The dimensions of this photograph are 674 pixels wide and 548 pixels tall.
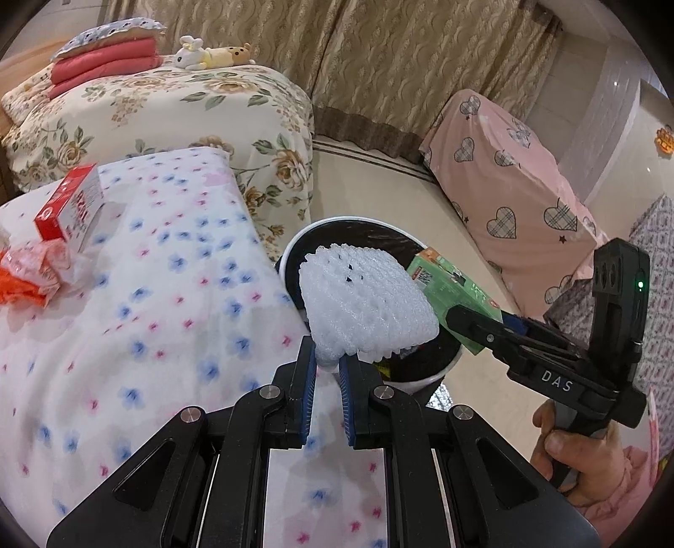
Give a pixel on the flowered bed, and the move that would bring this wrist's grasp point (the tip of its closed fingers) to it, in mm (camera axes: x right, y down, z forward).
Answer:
(177, 261), offset (-110, -46, 42)

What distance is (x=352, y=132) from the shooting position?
5.746 ft

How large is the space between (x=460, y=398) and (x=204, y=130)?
3.851ft

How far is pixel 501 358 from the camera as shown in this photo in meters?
0.131

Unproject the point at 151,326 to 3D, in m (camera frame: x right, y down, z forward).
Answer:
(-0.109, 0.031, 0.136)

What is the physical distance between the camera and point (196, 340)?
0.466 feet

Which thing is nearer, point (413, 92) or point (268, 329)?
point (268, 329)

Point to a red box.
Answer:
[70, 207]

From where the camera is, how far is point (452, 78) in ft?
4.388

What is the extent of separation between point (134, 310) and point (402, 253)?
0.291 metres

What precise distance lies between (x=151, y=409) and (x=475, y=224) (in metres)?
1.664

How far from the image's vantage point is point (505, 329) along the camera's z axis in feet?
0.437

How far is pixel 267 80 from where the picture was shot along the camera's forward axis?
2.449ft

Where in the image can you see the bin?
[295, 240]

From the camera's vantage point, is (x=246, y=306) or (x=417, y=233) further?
(x=417, y=233)

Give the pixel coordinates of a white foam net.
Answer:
(367, 302)

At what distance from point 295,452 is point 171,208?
221 millimetres

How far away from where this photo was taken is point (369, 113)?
1629mm

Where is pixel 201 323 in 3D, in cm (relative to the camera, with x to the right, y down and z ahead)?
(-7.8, 2.9, 15.0)

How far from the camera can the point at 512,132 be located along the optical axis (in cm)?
121.5

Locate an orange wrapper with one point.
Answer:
(30, 274)
